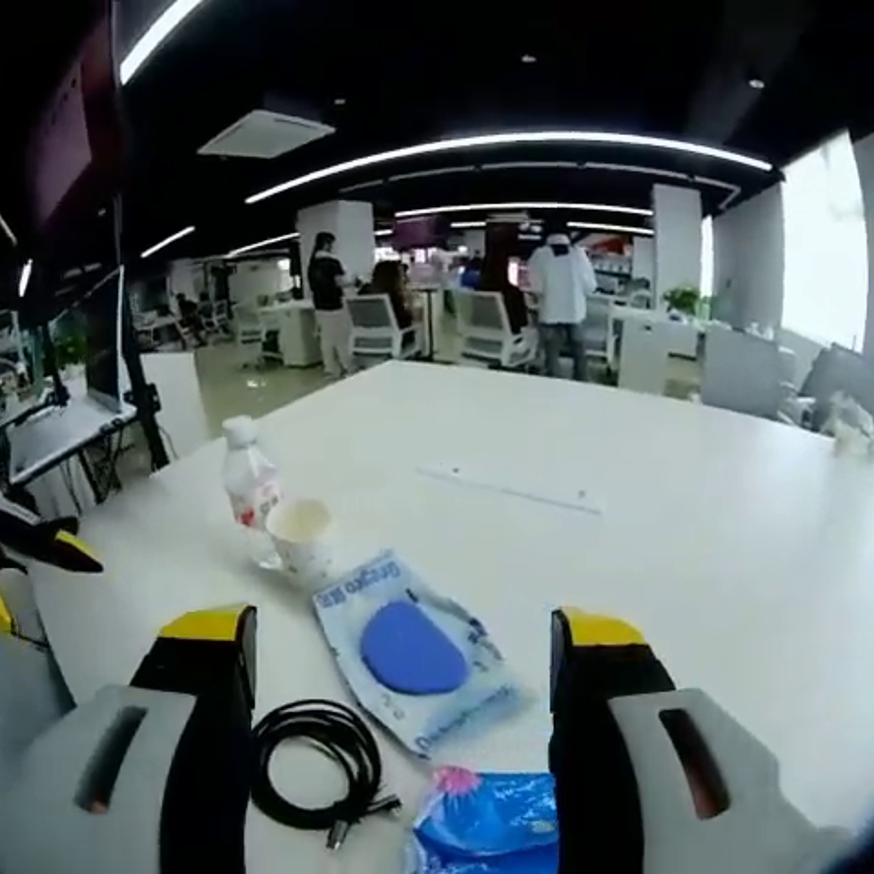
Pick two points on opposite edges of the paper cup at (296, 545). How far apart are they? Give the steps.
Real size ≈ 5.6 cm
Edges: (275, 545), (332, 545)
Size in pixels = 332 − 275 = 57 px
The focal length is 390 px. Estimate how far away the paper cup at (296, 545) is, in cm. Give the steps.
Distance from the camera = focal length × real size ÷ size in pixels = 390 × 5.6 ÷ 57 = 38.3 cm
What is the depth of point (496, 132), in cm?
289.3
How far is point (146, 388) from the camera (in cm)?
66.6
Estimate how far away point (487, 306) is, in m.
2.536
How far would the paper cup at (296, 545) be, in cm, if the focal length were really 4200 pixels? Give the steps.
Distance from the camera = focal length × real size ÷ size in pixels = 4200 × 5.6 ÷ 57 = 412.6 cm
